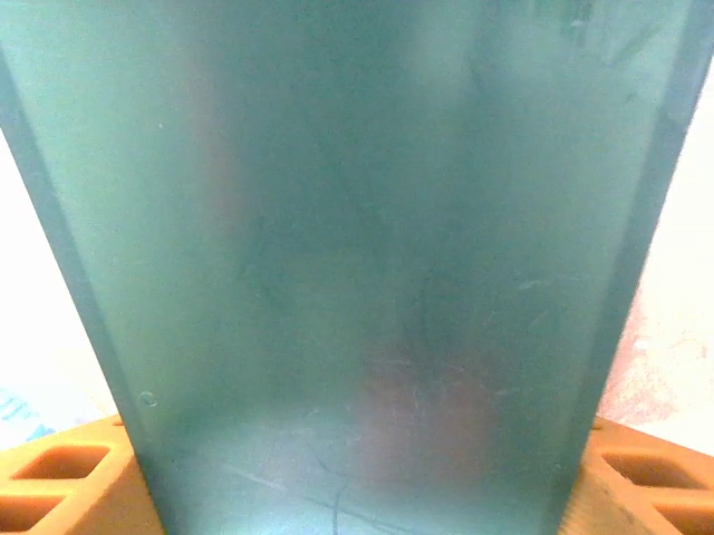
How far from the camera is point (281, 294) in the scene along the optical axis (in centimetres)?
5.5

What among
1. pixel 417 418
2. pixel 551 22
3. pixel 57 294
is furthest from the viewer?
pixel 57 294

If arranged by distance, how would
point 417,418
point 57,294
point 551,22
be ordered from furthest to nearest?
point 57,294
point 417,418
point 551,22

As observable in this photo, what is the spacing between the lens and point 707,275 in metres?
0.07

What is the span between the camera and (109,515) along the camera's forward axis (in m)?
0.05

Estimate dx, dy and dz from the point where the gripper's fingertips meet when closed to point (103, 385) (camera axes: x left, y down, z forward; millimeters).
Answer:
(58, -7, 5)

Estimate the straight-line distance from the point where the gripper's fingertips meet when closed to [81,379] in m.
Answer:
0.06

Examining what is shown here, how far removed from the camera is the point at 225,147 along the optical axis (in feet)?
0.16

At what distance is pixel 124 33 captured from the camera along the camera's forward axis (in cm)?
4.3

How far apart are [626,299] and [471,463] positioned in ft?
0.10

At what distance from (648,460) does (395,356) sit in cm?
4.4

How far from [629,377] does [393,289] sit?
6.2cm

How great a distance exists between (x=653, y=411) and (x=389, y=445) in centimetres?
6.1

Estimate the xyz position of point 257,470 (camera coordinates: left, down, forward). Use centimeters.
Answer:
(1.5, 3.2, 6.8)

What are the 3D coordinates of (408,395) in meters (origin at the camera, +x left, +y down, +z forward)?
(-0.007, 0.018, 0.060)

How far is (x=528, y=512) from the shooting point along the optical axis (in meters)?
0.07

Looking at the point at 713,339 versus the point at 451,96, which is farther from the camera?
the point at 713,339

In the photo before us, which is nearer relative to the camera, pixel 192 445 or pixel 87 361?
pixel 192 445

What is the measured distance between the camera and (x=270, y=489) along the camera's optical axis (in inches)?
2.76

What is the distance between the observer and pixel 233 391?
6.2 centimetres

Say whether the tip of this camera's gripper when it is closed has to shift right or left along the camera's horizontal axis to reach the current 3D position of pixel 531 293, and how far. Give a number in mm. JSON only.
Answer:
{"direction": "right", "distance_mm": 21}

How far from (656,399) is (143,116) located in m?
0.10

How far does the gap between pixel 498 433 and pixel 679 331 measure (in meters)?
0.04

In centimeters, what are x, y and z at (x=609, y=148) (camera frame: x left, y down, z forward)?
(-2.7, -1.2, 4.6)

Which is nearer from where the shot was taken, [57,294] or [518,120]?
[518,120]

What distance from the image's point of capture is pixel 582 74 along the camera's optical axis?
0.04 metres
